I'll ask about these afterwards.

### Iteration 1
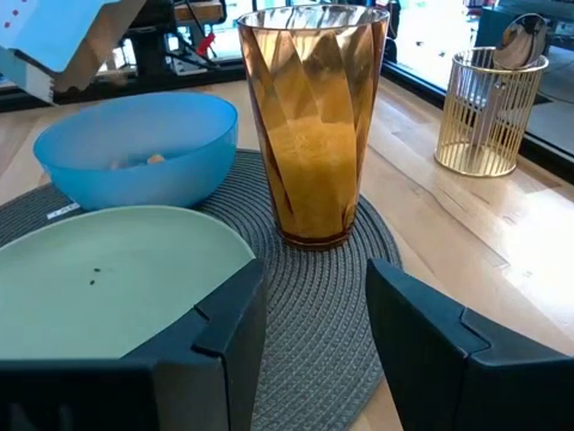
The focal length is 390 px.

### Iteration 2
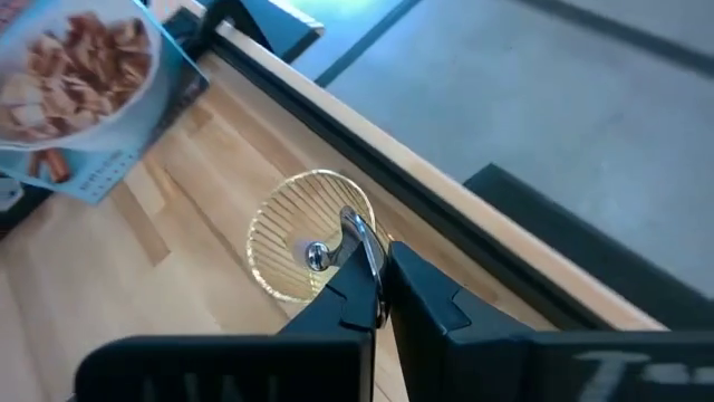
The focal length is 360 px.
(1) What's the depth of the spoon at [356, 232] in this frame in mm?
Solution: 114 mm.
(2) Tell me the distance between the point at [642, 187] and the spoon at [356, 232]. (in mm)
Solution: 1272 mm.
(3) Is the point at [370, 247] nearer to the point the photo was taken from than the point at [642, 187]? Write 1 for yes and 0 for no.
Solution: 1
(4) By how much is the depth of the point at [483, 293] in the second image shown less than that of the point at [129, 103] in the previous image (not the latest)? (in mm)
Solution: 148 mm.
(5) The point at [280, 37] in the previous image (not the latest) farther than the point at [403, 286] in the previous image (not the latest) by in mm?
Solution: 119 mm.
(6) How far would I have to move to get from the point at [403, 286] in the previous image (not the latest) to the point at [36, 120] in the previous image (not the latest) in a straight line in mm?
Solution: 654 mm.
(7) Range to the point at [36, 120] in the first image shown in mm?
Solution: 579 mm.
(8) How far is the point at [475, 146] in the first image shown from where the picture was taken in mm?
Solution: 369 mm.
